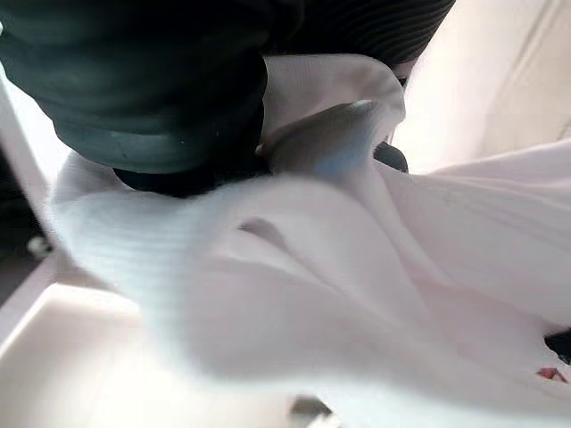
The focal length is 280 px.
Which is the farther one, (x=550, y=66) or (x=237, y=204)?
(x=550, y=66)

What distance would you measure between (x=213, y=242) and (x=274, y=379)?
3.6 centimetres

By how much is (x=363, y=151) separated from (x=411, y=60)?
0.03 m

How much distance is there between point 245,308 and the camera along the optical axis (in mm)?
68

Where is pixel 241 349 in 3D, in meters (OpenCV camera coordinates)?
(-0.007, 0.029, 0.066)

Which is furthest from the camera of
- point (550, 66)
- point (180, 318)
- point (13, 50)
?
point (550, 66)

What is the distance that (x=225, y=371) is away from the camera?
0.06 m

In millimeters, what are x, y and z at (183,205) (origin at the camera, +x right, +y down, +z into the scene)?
(-19, -4, 62)

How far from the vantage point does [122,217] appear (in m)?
0.06

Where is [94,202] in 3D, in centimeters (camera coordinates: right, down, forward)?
(-3.9, -0.5, 6.2)

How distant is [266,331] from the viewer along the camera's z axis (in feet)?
0.23

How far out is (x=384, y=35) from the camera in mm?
66

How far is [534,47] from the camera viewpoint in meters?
0.92

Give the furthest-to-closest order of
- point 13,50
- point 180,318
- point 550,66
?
1. point 550,66
2. point 180,318
3. point 13,50

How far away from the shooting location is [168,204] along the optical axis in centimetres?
6.2

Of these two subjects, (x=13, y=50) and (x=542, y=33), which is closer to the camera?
(x=13, y=50)

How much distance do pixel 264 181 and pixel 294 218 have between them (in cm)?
1.2

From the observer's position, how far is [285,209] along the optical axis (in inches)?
2.73

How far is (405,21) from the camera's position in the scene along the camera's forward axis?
0.209ft

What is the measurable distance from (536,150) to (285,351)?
0.12 metres

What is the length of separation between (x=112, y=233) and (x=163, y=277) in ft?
0.05

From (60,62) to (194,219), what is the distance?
0.104 feet
